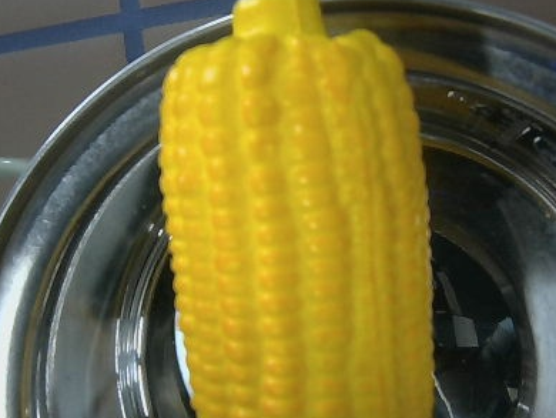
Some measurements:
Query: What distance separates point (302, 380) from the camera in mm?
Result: 121
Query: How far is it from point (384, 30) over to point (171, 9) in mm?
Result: 173
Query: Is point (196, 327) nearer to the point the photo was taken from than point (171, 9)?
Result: yes
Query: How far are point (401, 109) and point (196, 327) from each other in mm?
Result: 58
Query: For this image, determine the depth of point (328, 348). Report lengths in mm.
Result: 121
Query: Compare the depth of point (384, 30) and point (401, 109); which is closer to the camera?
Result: point (401, 109)
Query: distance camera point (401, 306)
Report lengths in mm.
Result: 127
